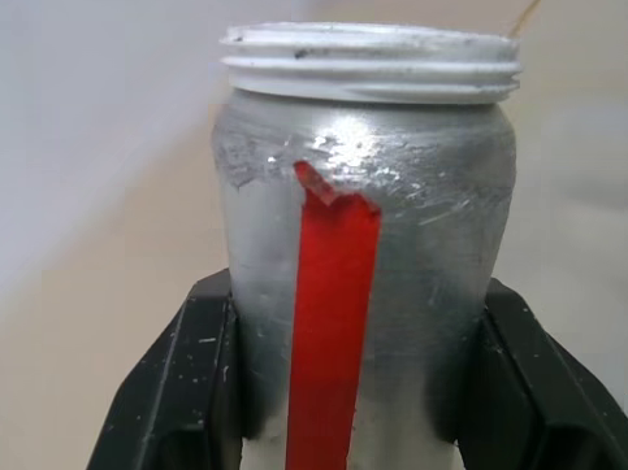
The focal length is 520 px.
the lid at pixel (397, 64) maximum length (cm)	4
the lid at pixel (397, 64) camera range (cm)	6
